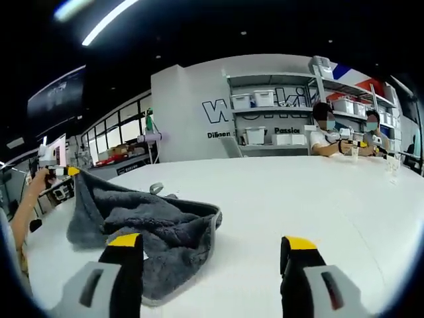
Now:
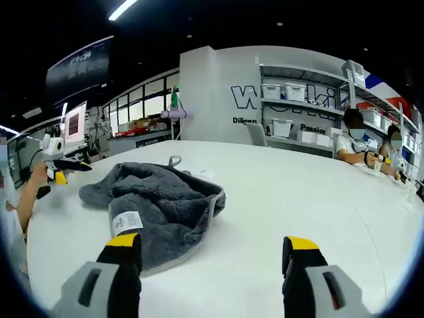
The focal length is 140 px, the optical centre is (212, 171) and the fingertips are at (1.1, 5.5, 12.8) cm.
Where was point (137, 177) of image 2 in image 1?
[126, 209]
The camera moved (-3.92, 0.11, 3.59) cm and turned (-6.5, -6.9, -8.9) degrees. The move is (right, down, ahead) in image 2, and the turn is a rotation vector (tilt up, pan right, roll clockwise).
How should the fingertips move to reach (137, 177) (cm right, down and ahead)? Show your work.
In image 1: (126, 209)
Lens distortion: too large to triangulate
Estimated depth ~ 26.1 cm
Right of the camera ~ -15.7 cm
Down from the camera ~ 1.4 cm
Offset = (right, down, depth) - fingertips = (-15.7, 1.4, 26.1) - (1.1, 5.5, 12.8) = (-16.8, -4.1, 13.3) cm
Would closing now pinch that exact spot? no
